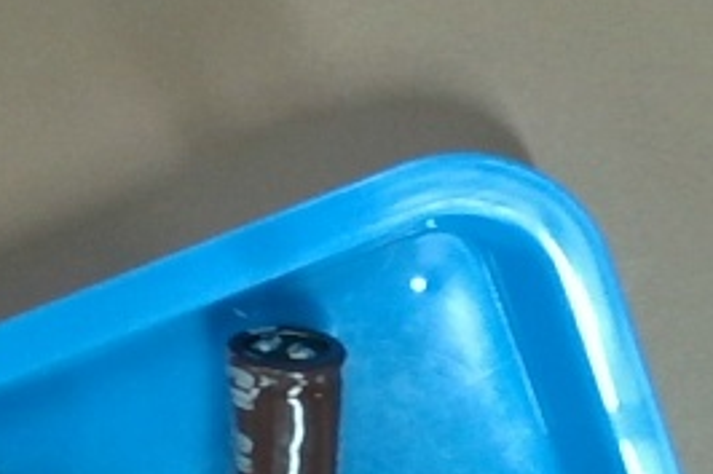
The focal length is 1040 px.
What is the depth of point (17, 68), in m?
0.25
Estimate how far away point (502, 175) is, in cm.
22.5
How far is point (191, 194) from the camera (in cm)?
26.2
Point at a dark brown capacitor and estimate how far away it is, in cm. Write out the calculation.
Location: (285, 368)
Opposite edges: (235, 459), (337, 461)
Size in pixels = sqrt((337 - 235)^2 + (461 - 459)^2) = 102 px
Real size: about 2.4 cm
Distance = focal length * real size / size in pixels = 1040 * 2.4 / 102 = 24.5 cm
